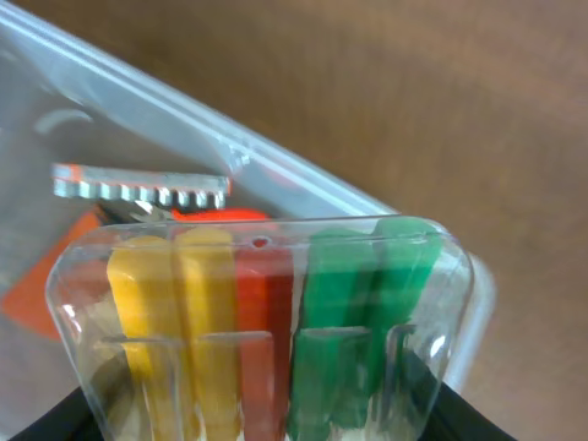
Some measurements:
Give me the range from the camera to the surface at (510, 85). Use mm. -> I'd say 331 millimetres.
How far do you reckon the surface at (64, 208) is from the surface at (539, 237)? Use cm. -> I get 36.3 centimetres.
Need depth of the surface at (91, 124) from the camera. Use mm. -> Depth: 289 millimetres.
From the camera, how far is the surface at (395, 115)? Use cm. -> 31.7 centimetres from the camera.
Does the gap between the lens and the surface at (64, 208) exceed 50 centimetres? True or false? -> false
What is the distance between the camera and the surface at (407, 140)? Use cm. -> I'd estimate 31.7 centimetres.
